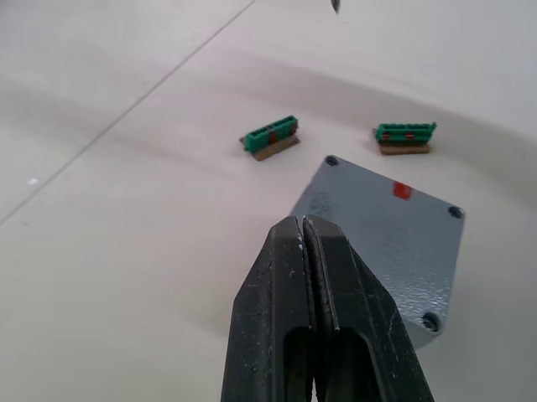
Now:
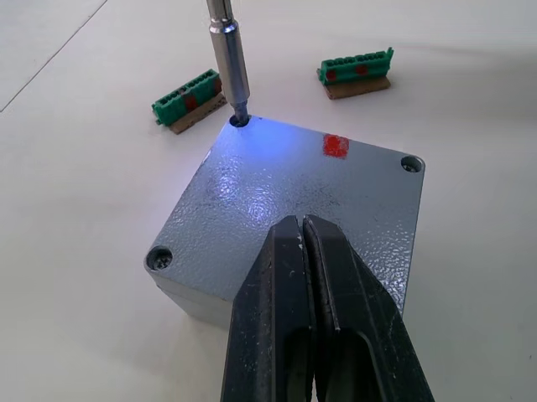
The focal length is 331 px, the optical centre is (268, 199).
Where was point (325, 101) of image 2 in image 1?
[378, 155]
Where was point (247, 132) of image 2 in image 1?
[338, 171]
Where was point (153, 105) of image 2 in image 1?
[247, 136]
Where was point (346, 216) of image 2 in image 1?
[409, 240]
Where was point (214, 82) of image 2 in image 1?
[292, 125]
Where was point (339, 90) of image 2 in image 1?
[389, 148]
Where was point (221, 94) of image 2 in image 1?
[296, 135]
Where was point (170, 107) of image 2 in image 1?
[259, 139]
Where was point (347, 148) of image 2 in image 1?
[410, 194]
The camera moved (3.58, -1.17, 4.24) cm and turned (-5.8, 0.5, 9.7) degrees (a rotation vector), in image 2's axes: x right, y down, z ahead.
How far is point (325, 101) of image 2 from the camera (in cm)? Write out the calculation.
Same point in image 1: (378, 155)
Lens distortion: small
With the camera's turn undone = (378, 155) rotated by (5.8, -0.5, -9.7) degrees = (365, 102)
Parallax in x = 365 - 325 = 40 px
Pixels from centre = 365 - 268 = 97 px
Depth = (focal length · move right - pixels from centre · move ahead) / parallax = (331 · 3.58 - 97 · 4.24) / 40 = (1184.98 - 411.28) / 40 = 773.7 / 40 = 19.3 cm
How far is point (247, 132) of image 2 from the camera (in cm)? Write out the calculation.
Same point in image 1: (338, 171)
Lens distortion: small
With the camera's turn undone = (338, 171) rotated by (5.8, -0.5, -9.7) degrees = (327, 126)
Parallax in x = 327 - 247 = 80 px
Pixels from centre = 327 - 268 = 59 px
Depth = (focal length · move right - pixels from centre · move ahead) / parallax = (331 · 3.58 - 59 · 4.24) / 80 = (1184.98 - 250.16) / 80 = 934.82 / 80 = 11.7 cm
